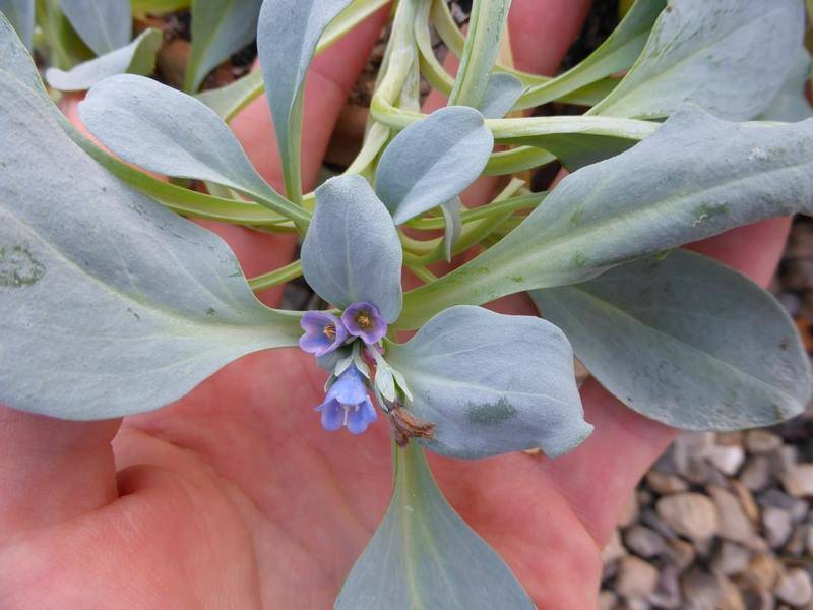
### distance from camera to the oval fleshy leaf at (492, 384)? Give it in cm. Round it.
Approx. 17 cm.

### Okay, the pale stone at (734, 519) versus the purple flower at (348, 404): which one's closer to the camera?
The purple flower.

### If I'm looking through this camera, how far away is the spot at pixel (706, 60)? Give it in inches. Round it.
Approx. 8 in.

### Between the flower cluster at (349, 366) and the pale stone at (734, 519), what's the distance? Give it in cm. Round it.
Approx. 20 cm.

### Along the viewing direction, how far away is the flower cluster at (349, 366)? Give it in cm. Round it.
Approx. 18 cm.

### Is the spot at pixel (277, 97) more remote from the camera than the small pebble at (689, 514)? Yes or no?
No.

